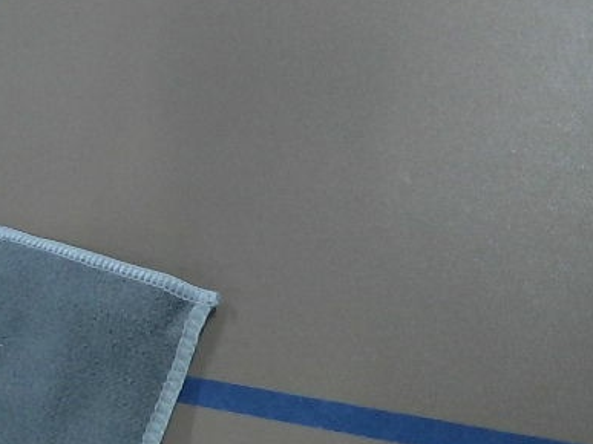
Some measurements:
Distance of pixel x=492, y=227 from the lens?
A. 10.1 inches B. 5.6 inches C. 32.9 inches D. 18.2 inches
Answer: A. 10.1 inches
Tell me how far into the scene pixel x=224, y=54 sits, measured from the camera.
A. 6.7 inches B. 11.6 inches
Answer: B. 11.6 inches
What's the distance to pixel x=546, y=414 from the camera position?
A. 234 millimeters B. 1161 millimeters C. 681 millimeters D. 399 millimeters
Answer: A. 234 millimeters
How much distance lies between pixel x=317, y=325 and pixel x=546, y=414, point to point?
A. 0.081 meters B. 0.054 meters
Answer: A. 0.081 meters
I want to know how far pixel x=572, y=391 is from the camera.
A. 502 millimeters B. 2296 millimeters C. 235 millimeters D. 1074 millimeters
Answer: C. 235 millimeters
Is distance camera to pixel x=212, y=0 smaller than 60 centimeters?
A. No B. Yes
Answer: B. Yes
